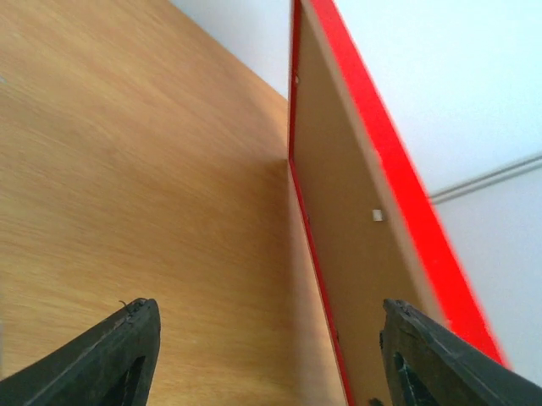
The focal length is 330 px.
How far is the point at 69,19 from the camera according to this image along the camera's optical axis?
385mm

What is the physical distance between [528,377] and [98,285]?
31.91 inches

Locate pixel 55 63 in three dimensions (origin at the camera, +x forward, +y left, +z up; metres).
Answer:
(0.352, 0.228, 0.147)

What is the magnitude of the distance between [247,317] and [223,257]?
3.13 inches

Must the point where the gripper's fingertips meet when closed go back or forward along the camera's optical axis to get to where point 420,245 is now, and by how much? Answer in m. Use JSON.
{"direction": "forward", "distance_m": 0.080}

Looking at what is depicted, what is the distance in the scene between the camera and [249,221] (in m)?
0.47

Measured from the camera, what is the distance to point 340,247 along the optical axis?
0.34 m

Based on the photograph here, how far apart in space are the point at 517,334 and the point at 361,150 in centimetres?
73.6

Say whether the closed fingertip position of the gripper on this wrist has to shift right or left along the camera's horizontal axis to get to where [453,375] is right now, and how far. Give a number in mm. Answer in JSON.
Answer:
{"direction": "right", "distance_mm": 35}

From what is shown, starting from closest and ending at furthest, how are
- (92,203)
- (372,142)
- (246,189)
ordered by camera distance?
(372,142)
(92,203)
(246,189)

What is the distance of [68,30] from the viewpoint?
0.38 m

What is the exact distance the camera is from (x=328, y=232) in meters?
0.38

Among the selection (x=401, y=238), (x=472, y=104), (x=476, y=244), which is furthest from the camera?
(x=476, y=244)

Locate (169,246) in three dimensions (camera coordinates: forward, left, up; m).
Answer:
(0.368, 0.109, -0.051)

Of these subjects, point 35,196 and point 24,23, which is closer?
point 35,196

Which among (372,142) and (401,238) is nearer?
(401,238)

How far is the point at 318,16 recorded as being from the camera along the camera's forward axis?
0.871 feet

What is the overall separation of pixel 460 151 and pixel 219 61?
24.46 inches

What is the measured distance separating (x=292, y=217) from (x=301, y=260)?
73 millimetres

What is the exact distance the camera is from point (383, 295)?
22.9 centimetres

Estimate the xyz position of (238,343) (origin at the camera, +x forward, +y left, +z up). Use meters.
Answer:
(0.384, 0.035, -0.167)

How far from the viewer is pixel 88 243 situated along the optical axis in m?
0.31

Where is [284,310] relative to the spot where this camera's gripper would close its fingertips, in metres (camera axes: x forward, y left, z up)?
(0.362, -0.022, -0.119)

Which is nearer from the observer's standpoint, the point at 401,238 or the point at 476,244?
the point at 401,238

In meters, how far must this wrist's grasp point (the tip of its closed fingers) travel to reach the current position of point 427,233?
0.12

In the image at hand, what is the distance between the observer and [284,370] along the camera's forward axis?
0.42 meters

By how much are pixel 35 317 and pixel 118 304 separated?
65 mm
